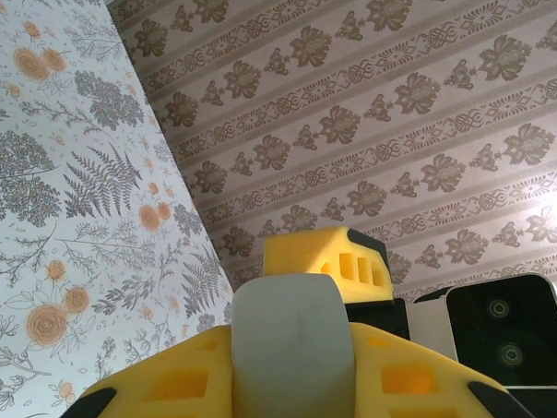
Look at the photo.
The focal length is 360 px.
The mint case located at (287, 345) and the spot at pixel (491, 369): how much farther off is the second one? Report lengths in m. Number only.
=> 0.070
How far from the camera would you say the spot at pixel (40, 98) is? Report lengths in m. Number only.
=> 0.429
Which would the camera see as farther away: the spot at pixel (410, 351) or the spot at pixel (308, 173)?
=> spot at pixel (308, 173)
